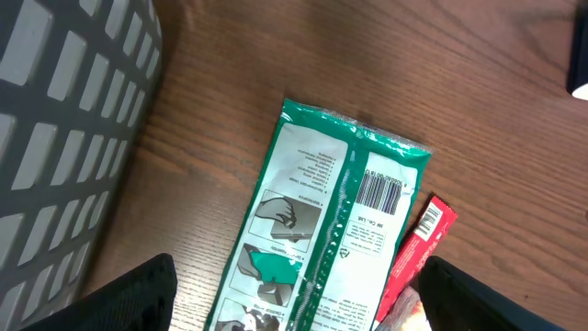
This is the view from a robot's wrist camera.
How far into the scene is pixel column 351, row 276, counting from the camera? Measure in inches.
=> 9.9 inches
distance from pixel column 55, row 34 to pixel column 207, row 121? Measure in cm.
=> 15.8 centimeters
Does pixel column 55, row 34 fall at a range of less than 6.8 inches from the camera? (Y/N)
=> Y
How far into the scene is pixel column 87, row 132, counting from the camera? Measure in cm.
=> 14.4 centimeters
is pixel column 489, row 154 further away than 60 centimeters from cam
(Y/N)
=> N
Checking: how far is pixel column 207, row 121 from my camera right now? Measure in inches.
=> 10.2 inches
